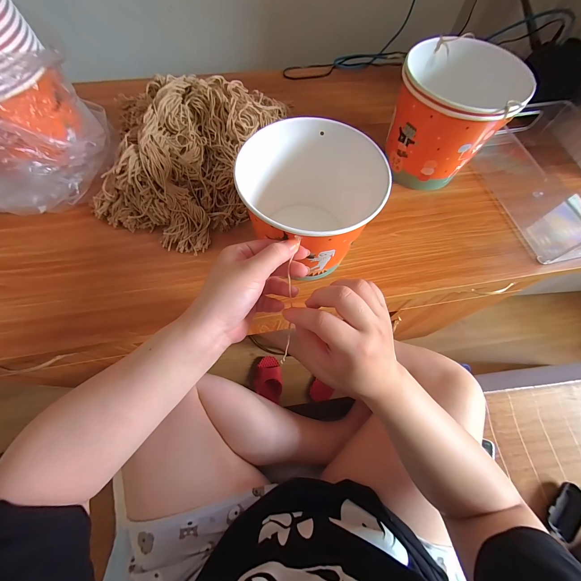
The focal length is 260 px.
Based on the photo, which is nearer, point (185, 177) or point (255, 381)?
point (185, 177)

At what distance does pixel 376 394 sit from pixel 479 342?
4.167 feet

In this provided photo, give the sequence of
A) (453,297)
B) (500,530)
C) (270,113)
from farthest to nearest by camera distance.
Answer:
(453,297), (270,113), (500,530)

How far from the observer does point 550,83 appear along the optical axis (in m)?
0.479

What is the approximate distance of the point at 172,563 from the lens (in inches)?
14.92

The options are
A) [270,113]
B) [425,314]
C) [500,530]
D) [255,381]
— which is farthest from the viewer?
[255,381]

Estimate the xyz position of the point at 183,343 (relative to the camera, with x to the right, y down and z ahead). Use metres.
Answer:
(-0.091, 0.045, 0.224)

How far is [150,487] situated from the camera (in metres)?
0.419

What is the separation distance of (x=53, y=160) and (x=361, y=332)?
1.501ft

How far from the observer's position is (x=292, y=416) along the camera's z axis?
0.542 meters

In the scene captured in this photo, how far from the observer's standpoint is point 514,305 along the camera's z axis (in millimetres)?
1110

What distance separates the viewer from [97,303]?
355 mm

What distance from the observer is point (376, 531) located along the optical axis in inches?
14.42

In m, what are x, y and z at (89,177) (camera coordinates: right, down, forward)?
(-0.304, -0.171, 0.398)

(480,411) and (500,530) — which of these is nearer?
(500,530)

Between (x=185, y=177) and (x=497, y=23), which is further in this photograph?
(x=497, y=23)

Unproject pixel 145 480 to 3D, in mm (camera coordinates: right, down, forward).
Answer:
(-231, 303, 419)

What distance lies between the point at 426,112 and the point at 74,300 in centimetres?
53.2

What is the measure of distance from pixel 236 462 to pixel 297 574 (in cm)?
20.8

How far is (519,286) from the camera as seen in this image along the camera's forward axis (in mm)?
564

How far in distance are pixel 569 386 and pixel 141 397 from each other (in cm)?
93.7

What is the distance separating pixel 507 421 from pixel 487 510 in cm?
46.8

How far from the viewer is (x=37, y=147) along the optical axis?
34.2cm
